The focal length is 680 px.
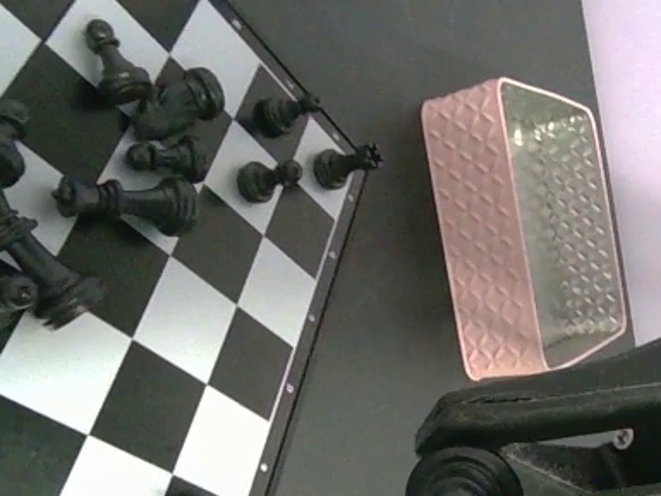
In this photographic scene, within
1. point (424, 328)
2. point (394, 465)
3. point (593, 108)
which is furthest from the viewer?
point (593, 108)

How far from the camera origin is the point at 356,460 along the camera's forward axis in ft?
0.992

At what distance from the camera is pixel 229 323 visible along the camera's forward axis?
24.1cm

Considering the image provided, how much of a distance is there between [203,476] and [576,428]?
146 millimetres

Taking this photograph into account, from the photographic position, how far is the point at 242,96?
268mm

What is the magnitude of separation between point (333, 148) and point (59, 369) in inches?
6.17

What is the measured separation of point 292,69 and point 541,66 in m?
0.329

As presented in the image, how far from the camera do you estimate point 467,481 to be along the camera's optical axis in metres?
0.097

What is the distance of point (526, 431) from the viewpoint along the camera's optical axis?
108 millimetres

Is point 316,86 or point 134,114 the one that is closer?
point 134,114

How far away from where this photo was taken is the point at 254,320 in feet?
0.822

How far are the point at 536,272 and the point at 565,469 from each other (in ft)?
1.264

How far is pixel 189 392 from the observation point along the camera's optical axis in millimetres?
223

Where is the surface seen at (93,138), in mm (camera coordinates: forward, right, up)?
(215, -71, 32)

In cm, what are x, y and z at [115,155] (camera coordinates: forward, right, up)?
(22.0, -6.6, 2.8)

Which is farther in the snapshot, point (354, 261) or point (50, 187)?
point (354, 261)

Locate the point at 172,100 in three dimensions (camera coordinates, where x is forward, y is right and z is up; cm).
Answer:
(22.9, -5.0, 4.7)

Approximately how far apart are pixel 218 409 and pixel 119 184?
0.081 meters

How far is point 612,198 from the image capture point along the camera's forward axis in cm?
70.9

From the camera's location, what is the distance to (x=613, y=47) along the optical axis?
724 mm

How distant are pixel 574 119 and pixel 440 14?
0.140 m

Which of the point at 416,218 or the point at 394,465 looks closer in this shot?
the point at 394,465

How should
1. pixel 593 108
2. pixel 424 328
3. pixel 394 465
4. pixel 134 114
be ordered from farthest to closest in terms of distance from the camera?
1. pixel 593 108
2. pixel 424 328
3. pixel 394 465
4. pixel 134 114
